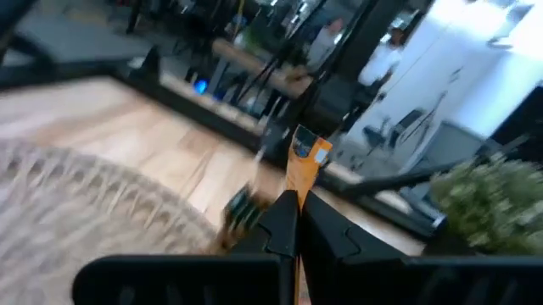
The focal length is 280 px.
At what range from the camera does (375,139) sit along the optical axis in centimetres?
394.5

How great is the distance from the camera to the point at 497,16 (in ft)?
10.75

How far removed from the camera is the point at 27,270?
17.3 centimetres

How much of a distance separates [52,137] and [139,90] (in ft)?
0.72

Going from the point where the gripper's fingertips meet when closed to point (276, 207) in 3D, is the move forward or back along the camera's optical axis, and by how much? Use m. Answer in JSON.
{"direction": "back", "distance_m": 0.023}

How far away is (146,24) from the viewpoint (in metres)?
4.30

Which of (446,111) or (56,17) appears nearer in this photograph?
(56,17)

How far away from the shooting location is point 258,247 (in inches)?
2.44

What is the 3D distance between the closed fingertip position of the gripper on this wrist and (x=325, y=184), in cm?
42.9

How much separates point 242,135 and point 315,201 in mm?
438

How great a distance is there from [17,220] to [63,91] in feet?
0.81

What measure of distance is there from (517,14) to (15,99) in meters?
4.58

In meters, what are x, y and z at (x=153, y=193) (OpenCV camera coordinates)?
(-0.125, 0.041, 0.289)

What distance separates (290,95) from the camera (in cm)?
169.7

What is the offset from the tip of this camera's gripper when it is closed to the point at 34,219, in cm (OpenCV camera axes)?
(-18.8, 2.9, 9.3)

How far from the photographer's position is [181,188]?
0.33 metres

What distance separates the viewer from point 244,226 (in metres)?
0.20

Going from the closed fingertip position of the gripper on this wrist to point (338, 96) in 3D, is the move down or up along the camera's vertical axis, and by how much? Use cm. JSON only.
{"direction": "up", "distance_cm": 11.6}

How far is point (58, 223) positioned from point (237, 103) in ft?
8.58

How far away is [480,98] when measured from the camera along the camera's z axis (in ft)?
11.27

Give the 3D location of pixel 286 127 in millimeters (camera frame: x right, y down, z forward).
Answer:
(26, -54, 539)

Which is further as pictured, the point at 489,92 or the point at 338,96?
the point at 489,92

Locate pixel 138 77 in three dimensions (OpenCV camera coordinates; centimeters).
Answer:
(-25.0, -14.5, 50.9)

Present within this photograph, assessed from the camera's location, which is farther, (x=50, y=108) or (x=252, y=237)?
(x=50, y=108)

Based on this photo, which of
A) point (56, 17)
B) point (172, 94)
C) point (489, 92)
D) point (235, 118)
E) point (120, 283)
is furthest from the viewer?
point (489, 92)

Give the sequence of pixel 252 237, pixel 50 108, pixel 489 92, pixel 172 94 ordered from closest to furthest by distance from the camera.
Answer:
pixel 252 237 → pixel 50 108 → pixel 172 94 → pixel 489 92

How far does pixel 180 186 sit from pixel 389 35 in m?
0.38
